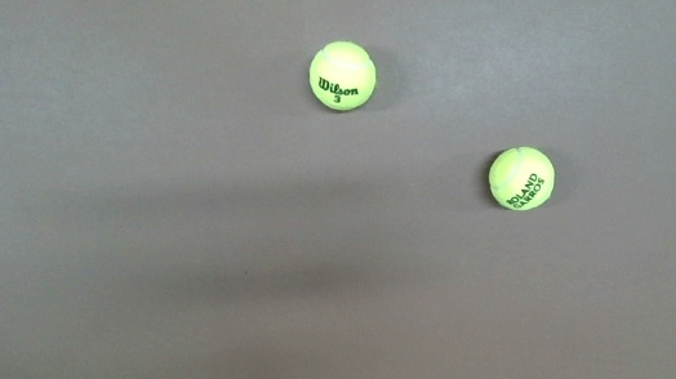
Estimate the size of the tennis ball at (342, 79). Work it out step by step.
Actual size ≈ 6.6 cm
Edge pixels: (342, 41), (342, 110)
Size in pixels = 110 - 41 = 69 px
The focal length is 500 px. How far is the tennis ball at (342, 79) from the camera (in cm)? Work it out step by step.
Distance from the camera = focal length × actual size / size in pixels = 500 × 6.6 / 69 = 47.8 cm
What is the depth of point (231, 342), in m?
0.622
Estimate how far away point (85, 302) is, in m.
0.612
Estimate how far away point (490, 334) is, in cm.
61.5
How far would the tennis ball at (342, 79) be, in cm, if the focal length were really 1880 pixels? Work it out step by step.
Distance from the camera = focal length × actual size / size in pixels = 1880 × 6.6 / 69 = 179.8 cm
